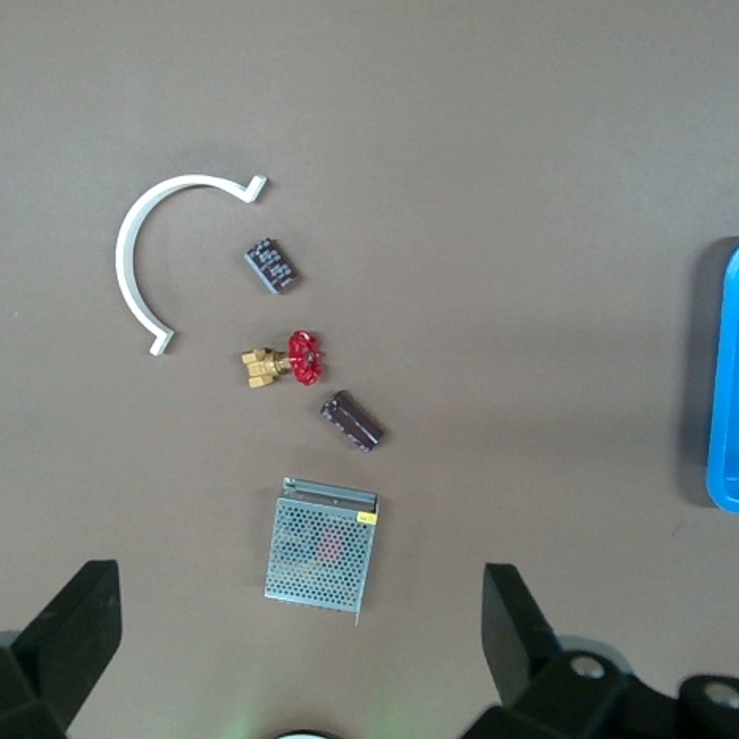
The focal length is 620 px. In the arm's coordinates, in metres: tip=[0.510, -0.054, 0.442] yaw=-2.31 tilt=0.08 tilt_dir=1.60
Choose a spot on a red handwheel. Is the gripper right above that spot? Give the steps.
Red handwheel: pixel (305, 354)
Where the gripper would land: (357, 361)
Offset right in the picture ~ -0.046 m
Offset up in the picture ~ 0.013 m
Picture right, in the arm's axes = (cos(yaw), sin(yaw)) = (cos(-2.31), sin(-2.31)) = (-0.674, -0.739)
Picture up, in the arm's axes = (-sin(yaw), cos(yaw)) = (0.739, -0.674)
Move = offset right * picture right + offset up * picture up = -0.046 * (-0.674, -0.739) + 0.013 * (0.739, -0.674) = (0.041, 0.025) m
Goal = tip + move = (0.510, -0.054) + (0.041, 0.025) = (0.551, -0.029) m
Distance to move = sqrt(0.041**2 + 0.025**2) = 0.048 m
Lined up (within 0.02 m)? 0.048 >= 0.02, so no
